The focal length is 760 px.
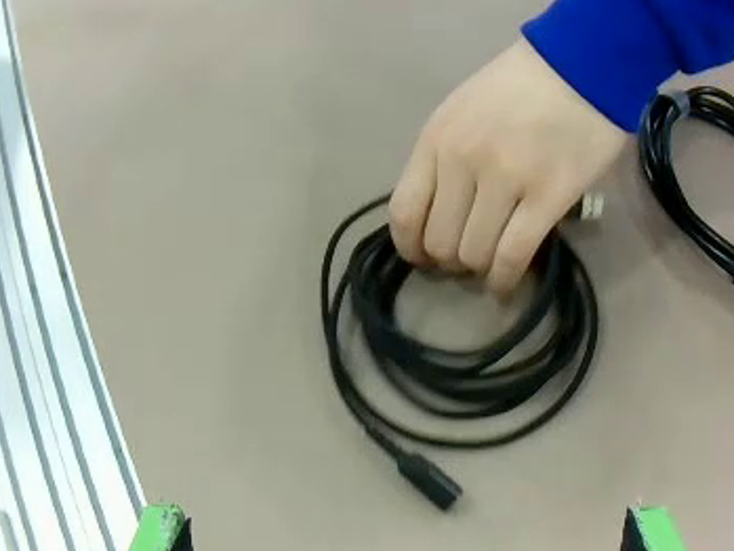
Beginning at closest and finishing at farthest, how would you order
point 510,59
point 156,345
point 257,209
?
point 510,59, point 156,345, point 257,209

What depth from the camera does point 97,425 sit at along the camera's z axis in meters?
0.545

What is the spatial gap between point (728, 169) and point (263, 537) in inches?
13.79

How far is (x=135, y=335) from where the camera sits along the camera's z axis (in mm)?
415

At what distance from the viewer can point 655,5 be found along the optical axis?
32.8 centimetres

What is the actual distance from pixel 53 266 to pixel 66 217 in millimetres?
178

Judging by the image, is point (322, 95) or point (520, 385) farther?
point (322, 95)

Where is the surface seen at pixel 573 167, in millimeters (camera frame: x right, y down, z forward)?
(100, -54, 358)

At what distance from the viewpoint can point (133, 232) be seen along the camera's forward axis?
1.469 ft

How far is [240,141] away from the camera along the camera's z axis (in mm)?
472

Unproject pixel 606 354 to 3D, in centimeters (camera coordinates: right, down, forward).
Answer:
(12.7, 4.1, 38.7)

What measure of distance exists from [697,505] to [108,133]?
1.400 ft

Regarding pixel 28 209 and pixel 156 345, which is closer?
pixel 156 345

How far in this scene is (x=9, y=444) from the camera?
1.783 ft

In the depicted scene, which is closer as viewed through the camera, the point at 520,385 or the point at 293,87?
the point at 520,385

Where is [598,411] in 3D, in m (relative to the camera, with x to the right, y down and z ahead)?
(0.119, 0.069, 0.373)

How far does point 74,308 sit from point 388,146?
305 millimetres

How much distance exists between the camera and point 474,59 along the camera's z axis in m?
0.489

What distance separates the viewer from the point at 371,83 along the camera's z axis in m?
0.486

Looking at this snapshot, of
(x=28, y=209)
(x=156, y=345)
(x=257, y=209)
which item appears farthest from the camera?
(x=28, y=209)

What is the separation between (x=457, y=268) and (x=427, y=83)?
0.478 feet

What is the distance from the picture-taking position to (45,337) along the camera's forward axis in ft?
1.921

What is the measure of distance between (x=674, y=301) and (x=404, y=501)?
18.5 cm
